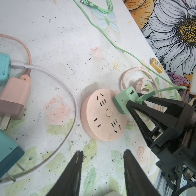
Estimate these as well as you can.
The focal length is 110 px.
**What's the socket at column 103, row 117's width? (Unit: mm) No need to be exact. Answer in JSON.**
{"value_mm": 79}

**Let me know the depth of the pink-brown charger at column 13, row 100. (Unit: mm) No need to be exact. Answer in JSON.**
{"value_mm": 139}

